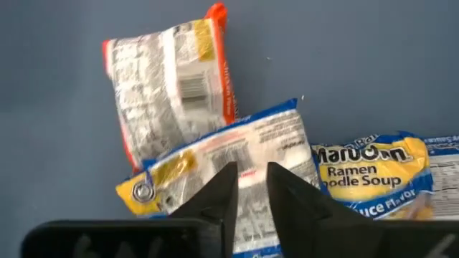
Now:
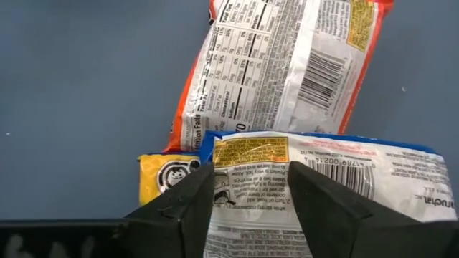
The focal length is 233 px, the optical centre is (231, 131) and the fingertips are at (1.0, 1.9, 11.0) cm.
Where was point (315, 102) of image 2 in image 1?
[197, 106]
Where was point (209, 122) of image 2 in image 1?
[145, 148]
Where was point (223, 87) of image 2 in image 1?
[140, 125]
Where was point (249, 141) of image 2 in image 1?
[170, 162]
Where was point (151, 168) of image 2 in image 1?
[125, 193]
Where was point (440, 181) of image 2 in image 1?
[292, 130]
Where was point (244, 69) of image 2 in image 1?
[145, 110]
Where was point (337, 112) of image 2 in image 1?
[216, 105]
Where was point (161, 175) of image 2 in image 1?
[134, 194]
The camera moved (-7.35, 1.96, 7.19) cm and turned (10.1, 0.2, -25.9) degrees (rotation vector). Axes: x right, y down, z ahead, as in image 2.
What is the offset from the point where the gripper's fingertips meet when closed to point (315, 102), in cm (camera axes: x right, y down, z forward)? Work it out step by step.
Same point in image 1: (197, 106)
Lens distortion: small
With the camera's turn undone = (197, 106) rotated by (-10.1, -0.2, 25.9) degrees = (202, 133)
Parallax in x = 202 - 315 = -113 px
Pixels from centre = 202 - 231 = -29 px
Depth = (focal length · move right - pixels from centre · move ahead) / parallax = (233 · (-7.35) - (-29) · 7.19) / (-113) = (-1712.55 - (-208.51)) / (-113) = -1504.04 / (-113) = 13.3 cm
Right of the camera = (x - centre x) · depth / focal length = (315 - 231) · 13.3 / 233 = 4.8 cm
Down from the camera = (y - centre y) · depth / focal length = (102 - 131) · 13.3 / 233 = -1.7 cm
Offset = (right, down, depth) - fingertips = (4.8, -1.7, 13.3) - (1.0, 1.9, 11.0) = (3.8, -3.6, 2.3) cm
Would the fingertips close on that exact spot? no
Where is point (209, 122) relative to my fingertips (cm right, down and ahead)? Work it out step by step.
Same point in image 1: (145, 148)
Lens distortion: small
With the camera's turn undone = (145, 148) rotated by (-10.1, -0.2, 25.9) degrees = (135, 148)
Parallax in x = 135 - 209 = -74 px
Pixels from centre = 135 - 231 = -96 px
Depth = (focal length · move right - pixels from centre · move ahead) / parallax = (233 · (-7.35) - (-96) · 7.19) / (-74) = (-1712.55 - (-690.24)) / (-74) = -1022.31 / (-74) = 13.8 cm
Right of the camera = (x - centre x) · depth / focal length = (209 - 231) · 13.8 / 233 = -1.3 cm
Down from the camera = (y - centre y) · depth / focal length = (122 - 131) · 13.8 / 233 = -0.5 cm
Offset = (right, down, depth) - fingertips = (-1.3, -0.5, 13.8) - (1.0, 1.9, 11.0) = (-2.3, -2.4, 2.8) cm
Would the fingertips close on that exact spot? no
